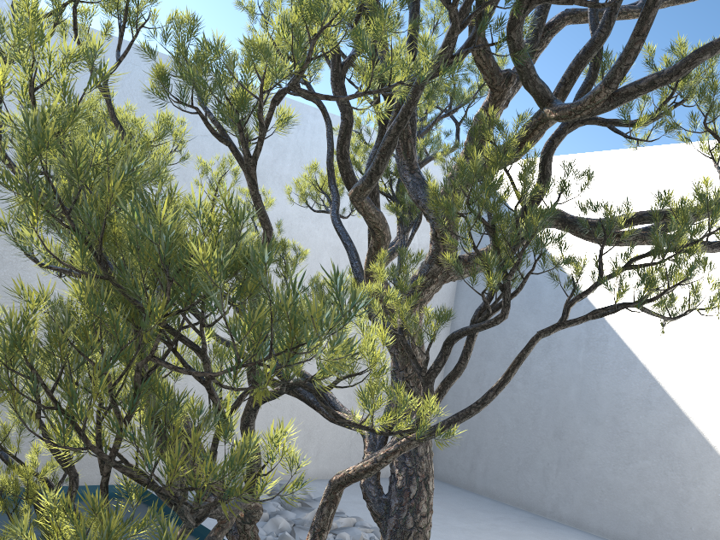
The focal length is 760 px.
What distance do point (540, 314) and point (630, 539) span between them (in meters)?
1.78

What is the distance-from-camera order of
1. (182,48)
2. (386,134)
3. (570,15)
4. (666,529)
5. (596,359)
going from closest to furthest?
(182,48) → (386,134) → (570,15) → (666,529) → (596,359)

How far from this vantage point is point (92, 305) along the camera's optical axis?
2.49ft

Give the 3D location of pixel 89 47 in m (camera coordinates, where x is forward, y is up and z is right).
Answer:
(0.93, 0.27, -0.32)

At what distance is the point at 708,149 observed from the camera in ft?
6.72

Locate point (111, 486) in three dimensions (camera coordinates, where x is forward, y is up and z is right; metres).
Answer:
(4.70, -1.38, -1.59)

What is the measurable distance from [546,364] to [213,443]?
5138 mm

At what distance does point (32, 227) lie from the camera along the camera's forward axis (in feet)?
2.46

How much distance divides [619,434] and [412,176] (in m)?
3.68

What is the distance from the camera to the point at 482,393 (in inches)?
244

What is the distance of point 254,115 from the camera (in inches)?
53.6

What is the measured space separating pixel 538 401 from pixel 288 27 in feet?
16.2

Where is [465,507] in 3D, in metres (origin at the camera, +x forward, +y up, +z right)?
(5.52, -1.76, 0.79)

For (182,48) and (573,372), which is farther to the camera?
(573,372)

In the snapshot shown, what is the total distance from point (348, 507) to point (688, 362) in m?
2.44

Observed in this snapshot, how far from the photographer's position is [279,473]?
18.1 feet

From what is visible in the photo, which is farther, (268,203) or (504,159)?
(268,203)

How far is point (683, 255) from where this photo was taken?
5.44 feet

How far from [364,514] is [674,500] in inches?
79.5

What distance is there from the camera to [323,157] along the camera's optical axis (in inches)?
223

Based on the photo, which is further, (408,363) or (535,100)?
(408,363)

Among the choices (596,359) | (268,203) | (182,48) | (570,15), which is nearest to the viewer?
(182,48)

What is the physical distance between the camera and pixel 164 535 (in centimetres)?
65
